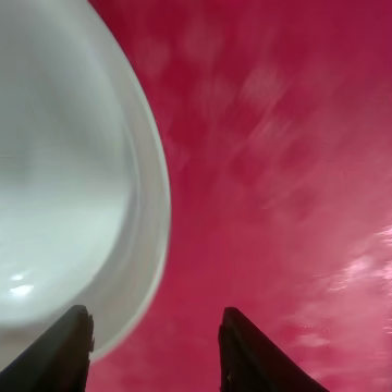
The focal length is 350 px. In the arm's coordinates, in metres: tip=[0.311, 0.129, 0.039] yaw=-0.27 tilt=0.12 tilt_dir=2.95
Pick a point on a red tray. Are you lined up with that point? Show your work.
Red tray: at (298, 163)
Going straight down, the gripper lands at: (167, 230)
Offset right in the picture ≈ 0.046 m
Offset up in the picture ≈ 0.028 m
Picture right, in the arm's axes = (cos(yaw), sin(yaw)) = (cos(-0.27), sin(-0.27)) = (0.964, -0.267)
Picture up, in the arm's axes = (-sin(yaw), cos(yaw)) = (0.267, 0.964)
Move = offset right × picture right + offset up × picture up = 0.046 × (0.964, -0.267) + 0.028 × (0.267, 0.964) = (0.052, 0.015) m
New position = tip + move = (0.311, 0.129) + (0.052, 0.015) = (0.363, 0.144) m
Distance to move = √(0.052² + 0.015²) = 0.054 m
Lined up (within 0.02 m)? 0.054 ≥ 0.02, so no
